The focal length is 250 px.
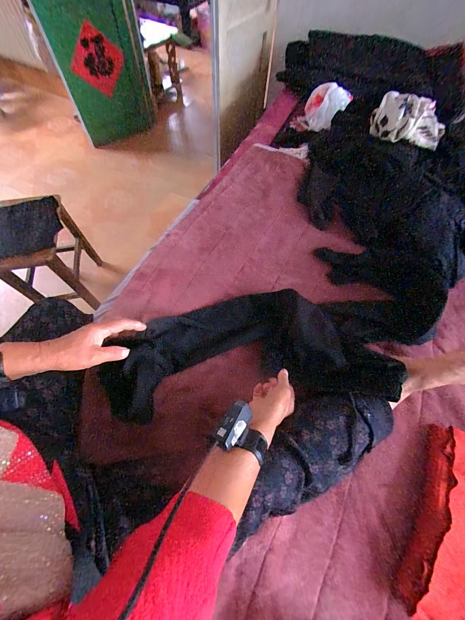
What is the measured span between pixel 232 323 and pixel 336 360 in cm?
24.1

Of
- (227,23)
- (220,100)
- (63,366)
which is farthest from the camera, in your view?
(220,100)

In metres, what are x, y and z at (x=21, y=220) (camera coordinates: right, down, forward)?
(-0.817, -0.345, 0.967)

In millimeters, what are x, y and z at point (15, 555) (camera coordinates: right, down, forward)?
(-175, 198, 205)

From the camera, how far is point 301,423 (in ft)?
1.497

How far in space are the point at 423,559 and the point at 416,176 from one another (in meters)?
0.873

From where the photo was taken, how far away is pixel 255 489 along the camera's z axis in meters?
0.369

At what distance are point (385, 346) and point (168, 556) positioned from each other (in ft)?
1.806

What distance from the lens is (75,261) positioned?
137.6 centimetres

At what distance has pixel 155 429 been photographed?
476 millimetres

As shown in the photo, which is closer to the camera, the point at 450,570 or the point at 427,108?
the point at 450,570

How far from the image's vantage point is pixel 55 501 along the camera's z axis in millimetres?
279

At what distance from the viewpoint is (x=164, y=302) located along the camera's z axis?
62.1 cm

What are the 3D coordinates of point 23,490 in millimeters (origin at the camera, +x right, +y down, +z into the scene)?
(-220, 190, 267)

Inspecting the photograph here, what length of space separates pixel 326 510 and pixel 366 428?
0.547 ft

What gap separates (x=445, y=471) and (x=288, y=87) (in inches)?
62.54

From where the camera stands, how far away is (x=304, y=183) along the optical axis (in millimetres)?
881

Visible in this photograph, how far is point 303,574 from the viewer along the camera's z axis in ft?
1.415

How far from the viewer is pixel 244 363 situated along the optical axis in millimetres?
568

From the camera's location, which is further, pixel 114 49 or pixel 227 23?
pixel 114 49

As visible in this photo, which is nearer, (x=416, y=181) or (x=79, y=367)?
(x=79, y=367)

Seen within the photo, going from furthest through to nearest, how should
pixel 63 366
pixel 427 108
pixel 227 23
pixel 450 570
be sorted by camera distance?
1. pixel 227 23
2. pixel 427 108
3. pixel 450 570
4. pixel 63 366

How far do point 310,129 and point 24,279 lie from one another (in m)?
1.332
